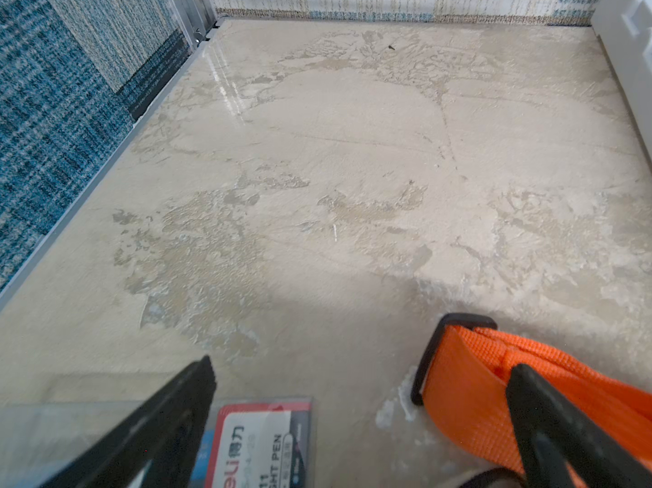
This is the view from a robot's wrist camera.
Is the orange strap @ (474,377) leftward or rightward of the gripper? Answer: right
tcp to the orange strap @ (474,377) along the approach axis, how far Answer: 0.009 m
